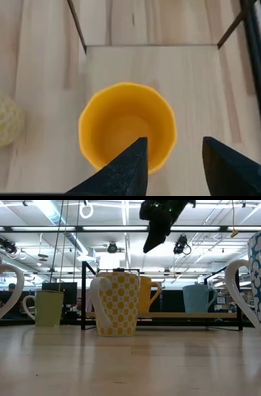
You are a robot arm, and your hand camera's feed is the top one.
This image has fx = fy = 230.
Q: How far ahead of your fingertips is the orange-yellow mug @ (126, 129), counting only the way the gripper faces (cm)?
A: 17.4 centimetres
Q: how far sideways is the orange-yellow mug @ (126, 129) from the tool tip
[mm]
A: Left 49 millimetres
